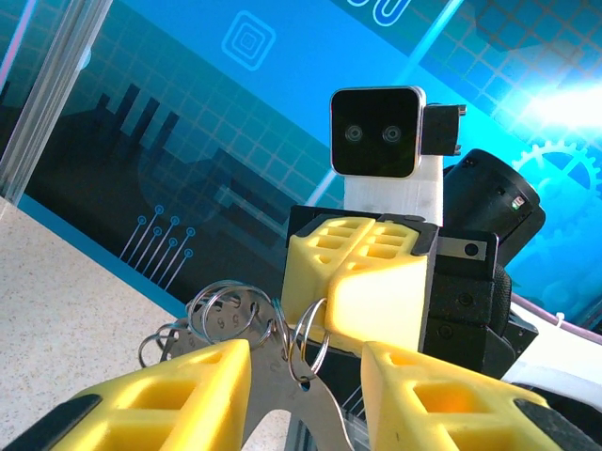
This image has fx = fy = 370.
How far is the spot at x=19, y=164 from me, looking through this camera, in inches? 27.0 inches
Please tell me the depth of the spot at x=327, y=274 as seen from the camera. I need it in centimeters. 10.8 centimeters
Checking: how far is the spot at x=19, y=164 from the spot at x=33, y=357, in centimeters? 41.7 centimeters
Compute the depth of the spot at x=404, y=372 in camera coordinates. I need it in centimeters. 7.3 centimeters
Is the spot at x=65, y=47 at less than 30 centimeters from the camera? no
